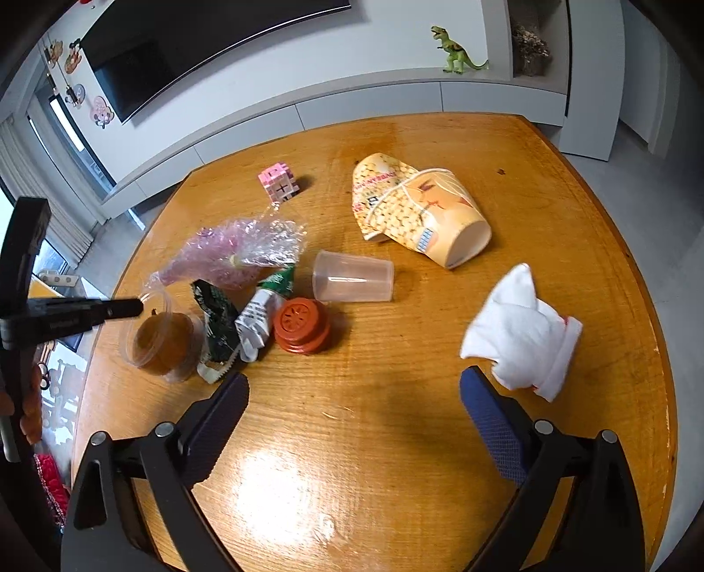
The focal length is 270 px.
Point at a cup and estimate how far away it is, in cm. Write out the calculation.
Location: (341, 276)
Edge pixels: (312, 275), (393, 280)
Span in the image = sqrt((393 - 312)^2 + (280 - 275)^2) = 81 px
True span: about 5.7 cm
Depth = focal length * true span / span in the image = 270 * 5.7 / 81 = 19.0 cm
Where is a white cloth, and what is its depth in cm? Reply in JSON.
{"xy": [517, 330], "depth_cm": 14.0}
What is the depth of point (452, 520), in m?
0.113
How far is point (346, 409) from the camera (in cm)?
16.9
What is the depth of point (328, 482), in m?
0.144
